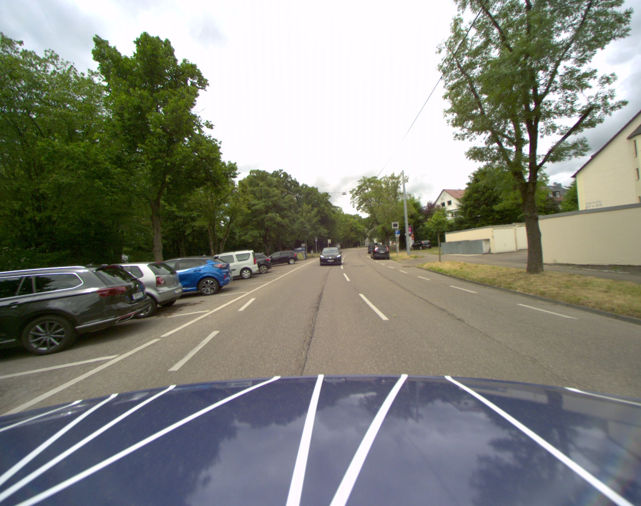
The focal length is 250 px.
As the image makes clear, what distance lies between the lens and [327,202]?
208ft

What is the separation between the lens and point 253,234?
28904 millimetres

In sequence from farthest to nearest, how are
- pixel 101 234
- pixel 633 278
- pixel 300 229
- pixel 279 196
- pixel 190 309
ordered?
pixel 300 229, pixel 279 196, pixel 101 234, pixel 633 278, pixel 190 309

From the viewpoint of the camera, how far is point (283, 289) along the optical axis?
10.2 m

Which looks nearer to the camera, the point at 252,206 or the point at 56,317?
the point at 56,317

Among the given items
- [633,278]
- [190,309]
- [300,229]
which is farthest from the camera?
[300,229]

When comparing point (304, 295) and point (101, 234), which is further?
point (101, 234)

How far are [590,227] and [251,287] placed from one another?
15.2 meters

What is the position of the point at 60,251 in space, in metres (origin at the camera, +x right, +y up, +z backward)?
(-14.97, 0.06, -14.28)

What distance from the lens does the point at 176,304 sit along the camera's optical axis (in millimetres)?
7398

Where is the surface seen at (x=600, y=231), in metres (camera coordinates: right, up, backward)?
(12.03, 0.92, -10.56)

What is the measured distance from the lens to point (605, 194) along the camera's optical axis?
2576 cm

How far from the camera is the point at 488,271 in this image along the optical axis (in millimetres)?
11093

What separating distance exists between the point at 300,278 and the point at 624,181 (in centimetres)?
3436

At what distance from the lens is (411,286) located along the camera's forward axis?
9.88 meters

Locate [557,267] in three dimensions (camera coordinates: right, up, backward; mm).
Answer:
(11026, -686, -11454)

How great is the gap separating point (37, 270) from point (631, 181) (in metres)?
46.3

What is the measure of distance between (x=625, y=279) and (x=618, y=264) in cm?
289

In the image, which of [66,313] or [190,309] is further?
[190,309]

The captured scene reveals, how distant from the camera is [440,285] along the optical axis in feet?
33.1

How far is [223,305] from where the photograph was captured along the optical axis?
7.56 meters

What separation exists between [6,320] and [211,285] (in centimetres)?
521

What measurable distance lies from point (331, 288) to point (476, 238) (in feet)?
62.4
